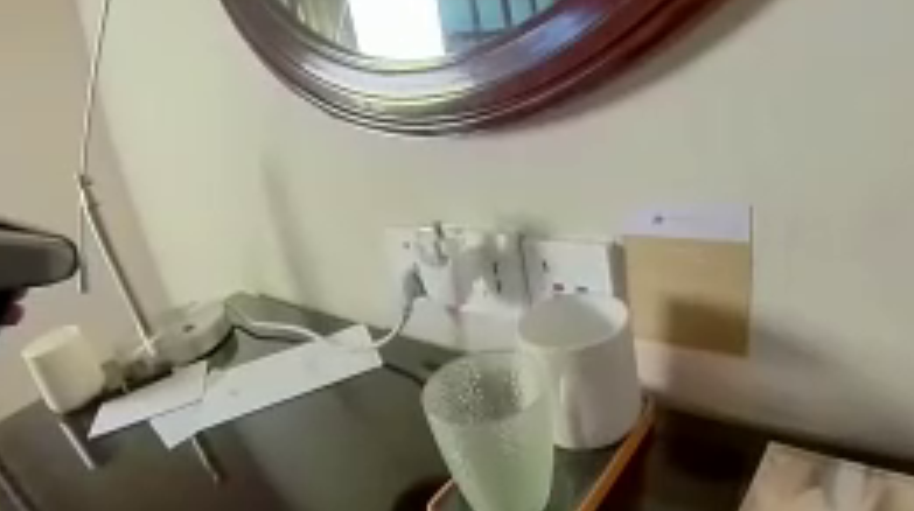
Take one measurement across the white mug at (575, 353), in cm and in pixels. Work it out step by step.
True size ≈ 11.5 cm
Edges: (566, 295), (592, 447)
Apparent size = sqrt((592 - 566)^2 + (447 - 295)^2) = 154 px
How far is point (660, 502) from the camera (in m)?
0.340
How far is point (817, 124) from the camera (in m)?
0.289
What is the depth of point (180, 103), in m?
0.838
